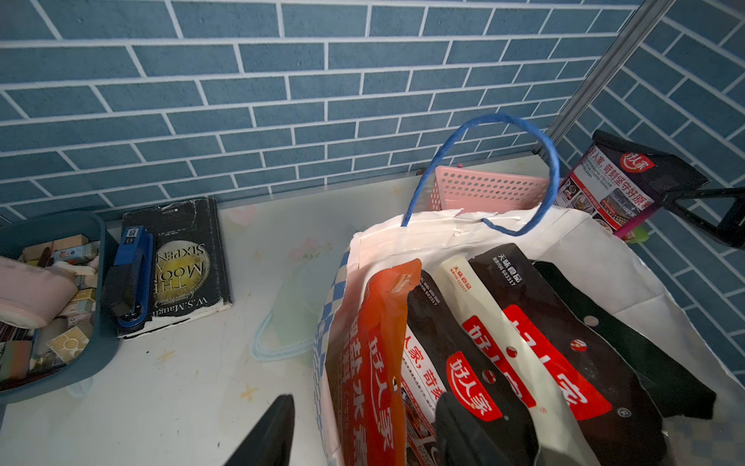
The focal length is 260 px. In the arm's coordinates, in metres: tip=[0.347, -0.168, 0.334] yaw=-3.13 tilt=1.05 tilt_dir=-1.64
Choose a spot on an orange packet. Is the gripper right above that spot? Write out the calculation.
Orange packet: at (371, 426)
Spot straight below the gripper: (331, 421)
Error right in the image ≈ 0.021 m
Error up in the image ≈ -0.007 m
Image right, in the arm's axes = (cos(yaw), sin(yaw)) = (cos(-3.13), sin(-3.13)) = (-1.000, -0.012)
Image up, in the arm's axes = (-sin(yaw), cos(yaw)) = (0.012, -1.000)
Move = error right * image right + error up * image up = 0.021 * (-1.000, -0.012) + (-0.007) * (0.012, -1.000) = (-0.021, 0.007) m
Target = tip + move = (0.347, -0.168) + (-0.021, 0.007) = (0.326, -0.161) m
Distance to move = sqrt((-0.021)^2 + 0.007^2) = 0.022 m
Lined up (within 0.02 m)? 0.022 >= 0.02, so no
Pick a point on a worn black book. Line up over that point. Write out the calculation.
Worn black book: at (189, 293)
Spot straight below the gripper: (331, 421)
Error right in the image ≈ -0.233 m
Error up in the image ≈ 0.161 m
Image right, in the arm's axes = (cos(yaw), sin(yaw)) = (cos(-3.13), sin(-3.13)) = (-1.000, -0.012)
Image up, in the arm's axes = (-sin(yaw), cos(yaw)) = (0.012, -1.000)
Move = error right * image right + error up * image up = -0.233 * (-1.000, -0.012) + 0.161 * (0.012, -1.000) = (0.235, -0.158) m
Target = tip + move = (0.347, -0.168) + (0.235, -0.158) = (0.582, -0.326) m
Distance to move = sqrt(0.235^2 + (-0.158)^2) = 0.283 m
Lined up to begin with (within 0.02 m)? 0.283 >= 0.02, so no
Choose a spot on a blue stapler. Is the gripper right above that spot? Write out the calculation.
Blue stapler: at (125, 296)
Spot straight below the gripper: (331, 421)
Error right in the image ≈ -0.285 m
Error up in the image ≈ 0.132 m
Image right, in the arm's axes = (cos(yaw), sin(yaw)) = (cos(-3.13), sin(-3.13)) = (-1.000, -0.012)
Image up, in the arm's axes = (-sin(yaw), cos(yaw)) = (0.012, -1.000)
Move = error right * image right + error up * image up = -0.285 * (-1.000, -0.012) + 0.132 * (0.012, -1.000) = (0.287, -0.129) m
Target = tip + move = (0.347, -0.168) + (0.287, -0.129) = (0.634, -0.297) m
Distance to move = sqrt(0.287^2 + (-0.129)^2) = 0.315 m
Lined up (within 0.02 m)? 0.315 >= 0.02, so no
